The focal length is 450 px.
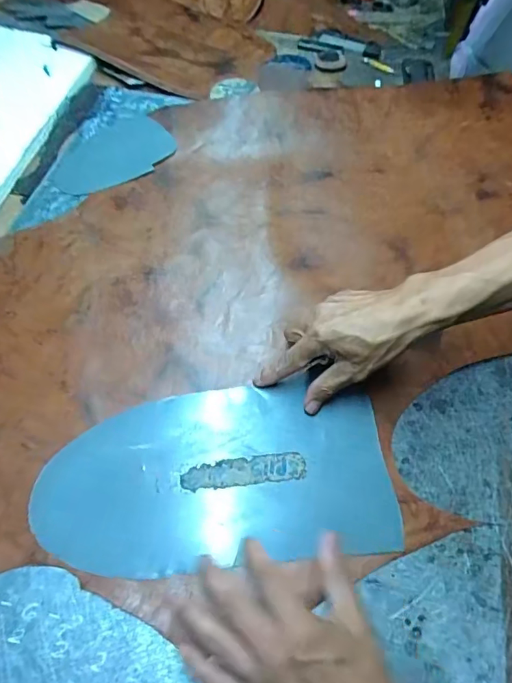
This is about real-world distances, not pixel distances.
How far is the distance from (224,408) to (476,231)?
0.381m

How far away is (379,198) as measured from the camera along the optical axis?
56.9 centimetres

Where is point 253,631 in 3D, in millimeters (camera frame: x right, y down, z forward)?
(-2, 197, 304)

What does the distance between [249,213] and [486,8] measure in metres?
2.002

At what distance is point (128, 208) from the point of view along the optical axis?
55.5 centimetres

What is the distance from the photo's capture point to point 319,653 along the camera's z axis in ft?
0.925

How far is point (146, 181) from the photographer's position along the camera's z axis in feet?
1.898

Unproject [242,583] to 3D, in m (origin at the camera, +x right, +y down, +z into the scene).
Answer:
(-0.010, 0.179, 0.330)

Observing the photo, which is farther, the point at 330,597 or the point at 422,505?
the point at 422,505

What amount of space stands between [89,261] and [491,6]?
7.313 feet

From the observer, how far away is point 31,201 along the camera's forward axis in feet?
1.820

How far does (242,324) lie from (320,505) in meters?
0.196

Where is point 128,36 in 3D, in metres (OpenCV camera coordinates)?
(-0.210, -0.501, 0.736)

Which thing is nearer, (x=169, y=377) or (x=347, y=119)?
(x=169, y=377)

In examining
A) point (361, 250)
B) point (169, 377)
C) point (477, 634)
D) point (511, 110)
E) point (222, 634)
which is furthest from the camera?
point (511, 110)

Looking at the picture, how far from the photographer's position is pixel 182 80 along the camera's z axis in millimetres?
689

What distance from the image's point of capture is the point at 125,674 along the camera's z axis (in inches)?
12.77

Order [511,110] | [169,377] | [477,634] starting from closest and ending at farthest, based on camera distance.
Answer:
[477,634]
[169,377]
[511,110]

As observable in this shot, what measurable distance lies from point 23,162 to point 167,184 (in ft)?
0.647

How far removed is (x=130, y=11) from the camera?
781 mm

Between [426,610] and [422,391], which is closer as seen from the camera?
[426,610]

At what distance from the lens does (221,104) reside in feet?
2.063

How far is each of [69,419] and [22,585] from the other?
136 millimetres
